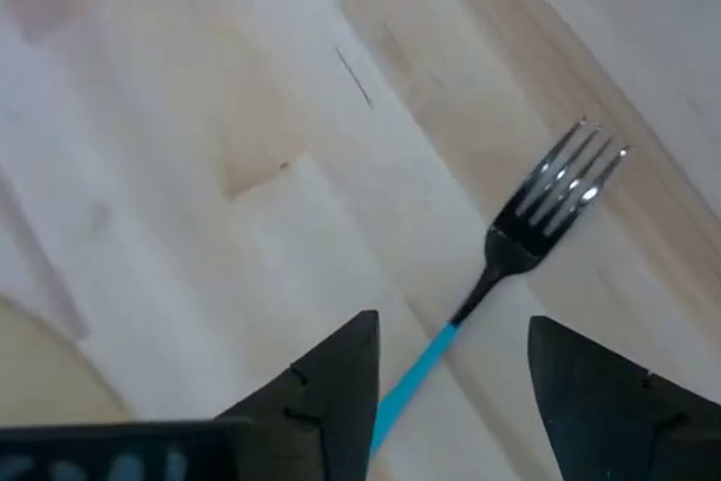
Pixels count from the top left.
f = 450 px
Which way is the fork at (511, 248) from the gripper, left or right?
Right.
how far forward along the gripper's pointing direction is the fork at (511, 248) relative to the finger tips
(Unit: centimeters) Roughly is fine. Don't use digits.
Eight centimetres.
